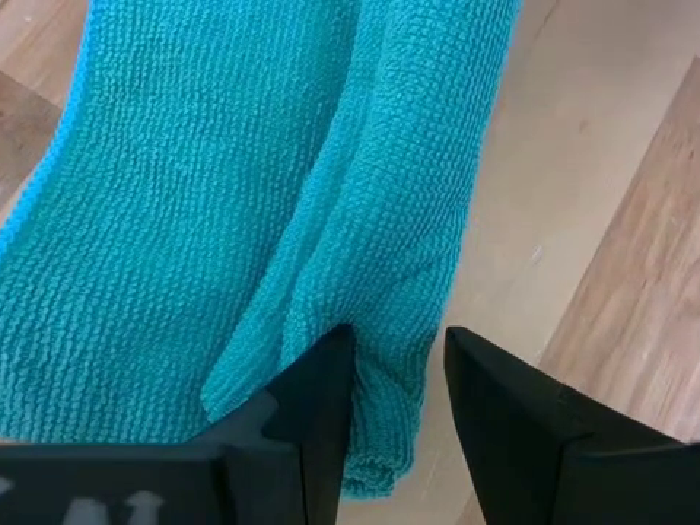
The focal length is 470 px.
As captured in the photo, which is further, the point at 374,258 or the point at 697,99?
the point at 697,99

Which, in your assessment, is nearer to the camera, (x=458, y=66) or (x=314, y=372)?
(x=314, y=372)

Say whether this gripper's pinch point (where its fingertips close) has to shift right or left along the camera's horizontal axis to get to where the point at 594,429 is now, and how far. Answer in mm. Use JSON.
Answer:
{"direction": "right", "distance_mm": 21}

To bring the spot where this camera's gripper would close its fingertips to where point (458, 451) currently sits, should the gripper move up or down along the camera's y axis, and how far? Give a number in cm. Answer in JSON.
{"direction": "down", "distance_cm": 2.5}

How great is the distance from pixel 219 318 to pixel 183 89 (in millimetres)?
55

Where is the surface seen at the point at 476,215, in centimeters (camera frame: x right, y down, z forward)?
(3.2, -1.2, 11.9)

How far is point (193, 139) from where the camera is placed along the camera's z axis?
11.1cm

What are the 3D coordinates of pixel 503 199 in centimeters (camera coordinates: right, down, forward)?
(3.9, -1.6, 12.0)

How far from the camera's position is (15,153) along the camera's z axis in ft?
0.361

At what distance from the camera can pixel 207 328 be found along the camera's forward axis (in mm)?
105

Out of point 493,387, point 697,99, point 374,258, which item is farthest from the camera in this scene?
point 697,99

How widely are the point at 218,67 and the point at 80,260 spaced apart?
0.054m

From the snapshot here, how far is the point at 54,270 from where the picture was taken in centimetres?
9.9

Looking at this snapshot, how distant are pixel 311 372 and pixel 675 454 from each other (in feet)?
0.175

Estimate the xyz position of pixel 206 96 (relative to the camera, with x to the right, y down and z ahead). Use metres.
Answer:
(-0.034, -0.039, 0.112)

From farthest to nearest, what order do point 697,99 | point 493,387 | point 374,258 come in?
1. point 697,99
2. point 374,258
3. point 493,387

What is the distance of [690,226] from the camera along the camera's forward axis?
0.402ft

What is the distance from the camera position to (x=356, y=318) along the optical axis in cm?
10.2

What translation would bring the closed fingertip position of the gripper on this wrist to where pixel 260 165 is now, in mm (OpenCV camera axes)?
(-31, -43, 3)

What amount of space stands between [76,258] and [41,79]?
4.7 centimetres

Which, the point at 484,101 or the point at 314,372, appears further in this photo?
the point at 484,101

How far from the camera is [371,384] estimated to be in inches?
4.03

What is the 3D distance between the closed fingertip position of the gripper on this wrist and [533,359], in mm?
36

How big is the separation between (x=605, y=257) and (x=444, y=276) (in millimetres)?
47

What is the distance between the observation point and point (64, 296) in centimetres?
9.9

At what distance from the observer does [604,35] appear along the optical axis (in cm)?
12.7
